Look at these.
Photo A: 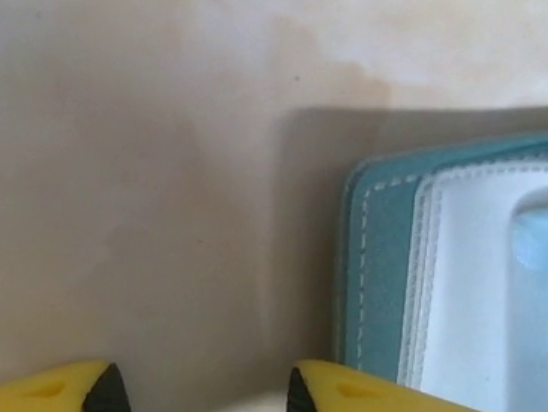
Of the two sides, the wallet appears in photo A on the right.
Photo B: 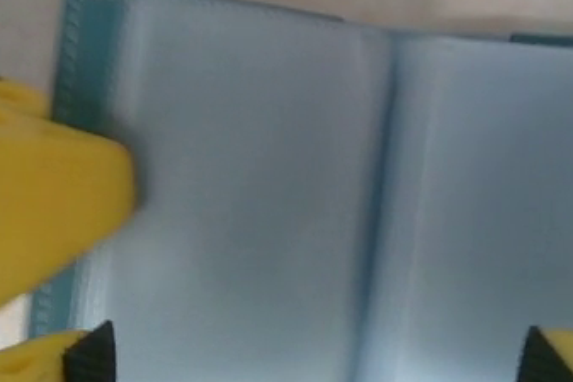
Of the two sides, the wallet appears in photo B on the right.
